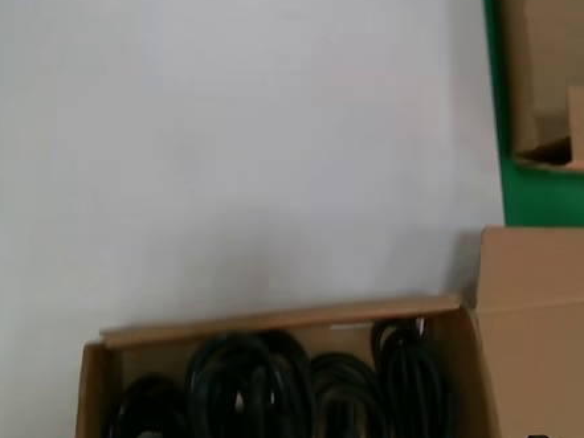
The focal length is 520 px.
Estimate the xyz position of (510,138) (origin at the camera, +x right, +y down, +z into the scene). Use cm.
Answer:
(15.6, -5.8, 36.3)

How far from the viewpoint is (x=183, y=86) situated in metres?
0.326

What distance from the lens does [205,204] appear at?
311mm

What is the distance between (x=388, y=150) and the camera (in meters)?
0.341

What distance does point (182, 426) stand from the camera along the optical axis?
258mm

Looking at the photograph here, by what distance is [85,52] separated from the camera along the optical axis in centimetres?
32.0

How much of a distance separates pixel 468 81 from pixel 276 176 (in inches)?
6.26

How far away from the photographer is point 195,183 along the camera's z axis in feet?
1.028

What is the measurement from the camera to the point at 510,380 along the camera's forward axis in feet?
0.984

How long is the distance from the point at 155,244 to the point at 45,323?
71mm

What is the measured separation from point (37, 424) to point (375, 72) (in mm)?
290

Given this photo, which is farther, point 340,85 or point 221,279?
point 340,85

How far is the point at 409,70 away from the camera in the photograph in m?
0.358

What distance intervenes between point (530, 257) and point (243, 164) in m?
0.187

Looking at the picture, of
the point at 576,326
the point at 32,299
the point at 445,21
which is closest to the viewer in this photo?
the point at 32,299

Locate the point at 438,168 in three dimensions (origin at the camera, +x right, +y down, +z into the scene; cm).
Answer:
(9.9, -3.4, 34.4)

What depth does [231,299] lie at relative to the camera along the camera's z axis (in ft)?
0.985

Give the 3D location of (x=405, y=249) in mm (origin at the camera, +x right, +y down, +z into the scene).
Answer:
(72, 19, 326)

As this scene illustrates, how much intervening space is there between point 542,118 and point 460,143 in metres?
0.064

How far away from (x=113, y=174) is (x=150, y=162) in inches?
0.87

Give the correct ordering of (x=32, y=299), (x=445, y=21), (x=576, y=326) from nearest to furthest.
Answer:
1. (x=32, y=299)
2. (x=576, y=326)
3. (x=445, y=21)

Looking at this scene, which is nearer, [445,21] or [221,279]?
[221,279]
